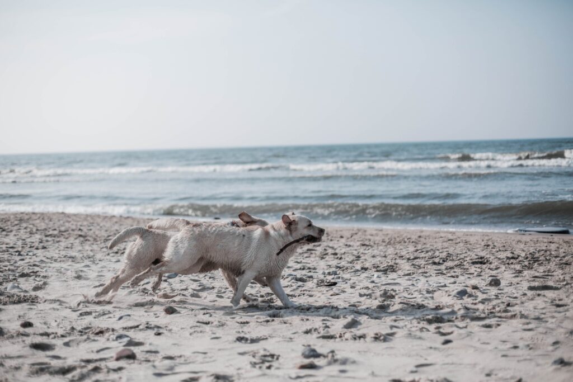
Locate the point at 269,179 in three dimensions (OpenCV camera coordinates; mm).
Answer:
(-1041, -741, 31031)

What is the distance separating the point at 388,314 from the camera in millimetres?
5680

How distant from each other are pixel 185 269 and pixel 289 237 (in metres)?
1.43

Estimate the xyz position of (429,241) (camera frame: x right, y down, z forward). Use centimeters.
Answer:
(330, 118, 1137)

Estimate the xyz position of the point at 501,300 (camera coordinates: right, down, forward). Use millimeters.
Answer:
(2658, 1348, 6078)

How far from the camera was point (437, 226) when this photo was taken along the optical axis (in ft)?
49.2

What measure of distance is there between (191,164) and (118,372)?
46089 mm

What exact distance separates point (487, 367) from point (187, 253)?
12.3 ft

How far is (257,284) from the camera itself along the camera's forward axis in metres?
7.99

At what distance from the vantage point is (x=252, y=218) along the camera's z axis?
728 cm

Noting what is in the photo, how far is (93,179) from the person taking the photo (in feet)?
119

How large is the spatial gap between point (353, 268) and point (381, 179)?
1874cm

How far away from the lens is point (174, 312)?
5.81 meters

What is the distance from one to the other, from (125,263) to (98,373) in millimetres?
2672

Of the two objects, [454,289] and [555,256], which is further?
[555,256]

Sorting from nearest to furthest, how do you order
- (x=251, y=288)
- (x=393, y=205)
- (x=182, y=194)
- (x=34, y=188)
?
1. (x=251, y=288)
2. (x=393, y=205)
3. (x=182, y=194)
4. (x=34, y=188)

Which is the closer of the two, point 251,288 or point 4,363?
point 4,363

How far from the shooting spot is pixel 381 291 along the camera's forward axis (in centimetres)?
656

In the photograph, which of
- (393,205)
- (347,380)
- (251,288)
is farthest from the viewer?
(393,205)

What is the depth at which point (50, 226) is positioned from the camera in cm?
1415

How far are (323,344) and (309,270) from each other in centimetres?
392

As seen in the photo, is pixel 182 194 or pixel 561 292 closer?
pixel 561 292

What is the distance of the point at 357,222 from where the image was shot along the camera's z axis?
54.9ft
